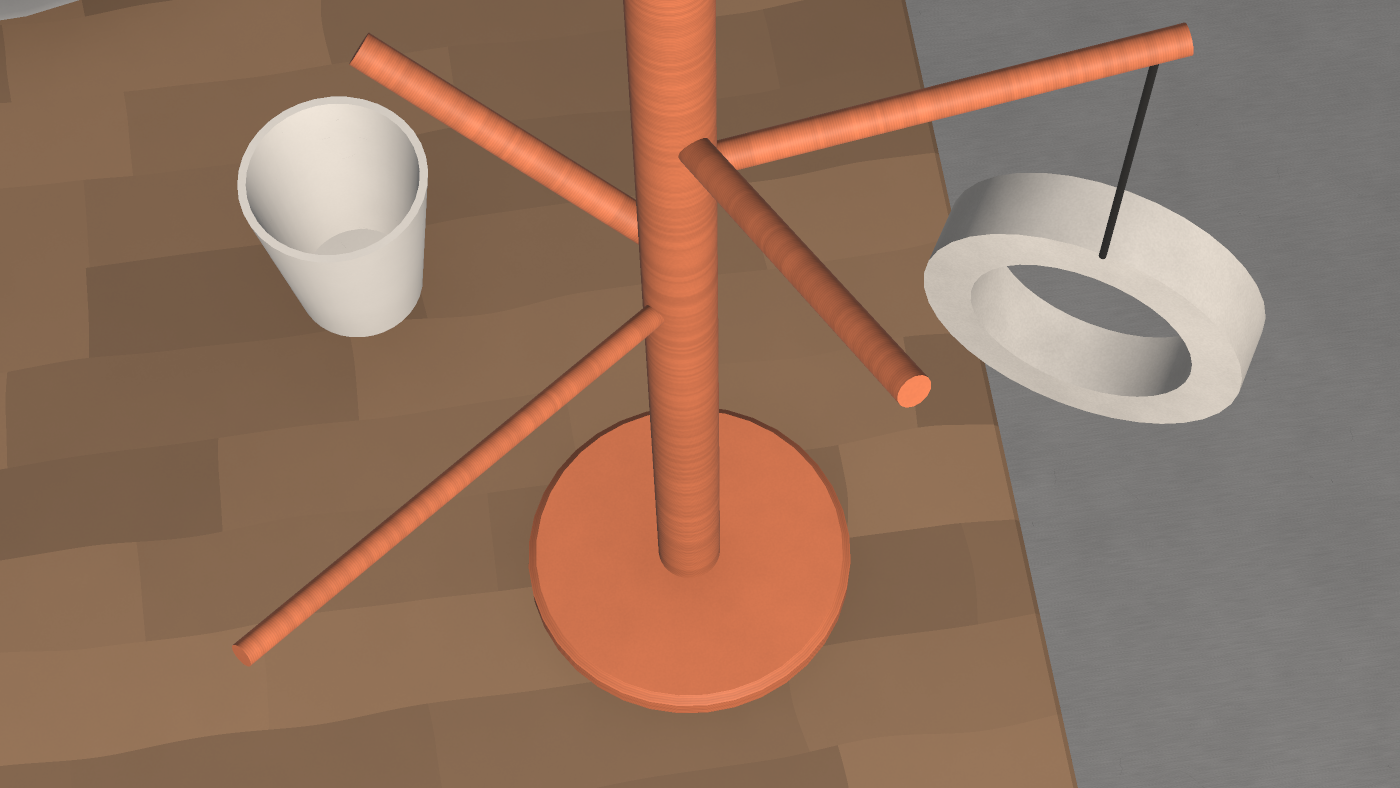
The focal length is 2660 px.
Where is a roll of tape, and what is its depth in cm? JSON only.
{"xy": [1132, 263], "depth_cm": 81.7}
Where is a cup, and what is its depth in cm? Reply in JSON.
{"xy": [341, 206], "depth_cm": 101.9}
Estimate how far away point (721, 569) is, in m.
0.960
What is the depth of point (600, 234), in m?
1.035
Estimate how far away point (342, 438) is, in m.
0.999
